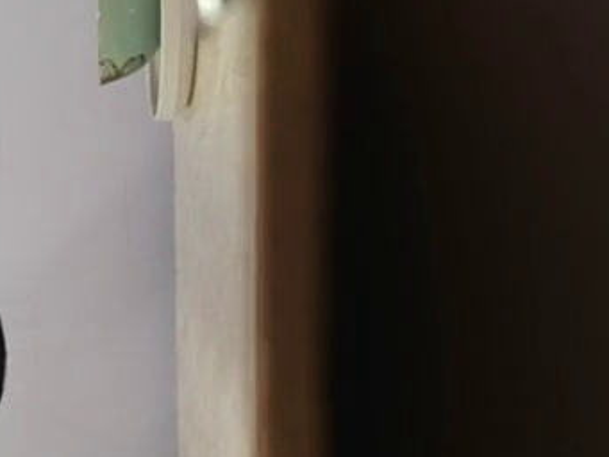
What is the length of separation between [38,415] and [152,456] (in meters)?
0.13

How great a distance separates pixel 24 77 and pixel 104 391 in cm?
33.7

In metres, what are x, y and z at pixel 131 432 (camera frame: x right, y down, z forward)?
(-0.185, 0.219, 0.951)

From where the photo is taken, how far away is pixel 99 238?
3.031 feet

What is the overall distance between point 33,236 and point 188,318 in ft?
0.69

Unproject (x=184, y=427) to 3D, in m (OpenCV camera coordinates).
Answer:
(-0.117, 0.195, 0.876)

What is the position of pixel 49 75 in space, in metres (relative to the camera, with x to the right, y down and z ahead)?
(-0.257, -0.155, 0.892)

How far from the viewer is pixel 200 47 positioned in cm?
68.0

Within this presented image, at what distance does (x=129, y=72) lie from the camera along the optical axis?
0.78 metres

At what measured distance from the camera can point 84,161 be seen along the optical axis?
2.989ft

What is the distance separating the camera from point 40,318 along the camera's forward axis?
0.92m

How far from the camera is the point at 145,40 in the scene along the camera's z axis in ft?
2.56

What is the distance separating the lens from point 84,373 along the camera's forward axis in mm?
933

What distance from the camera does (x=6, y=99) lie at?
34.83 inches

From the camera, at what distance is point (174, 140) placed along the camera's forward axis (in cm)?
90.3
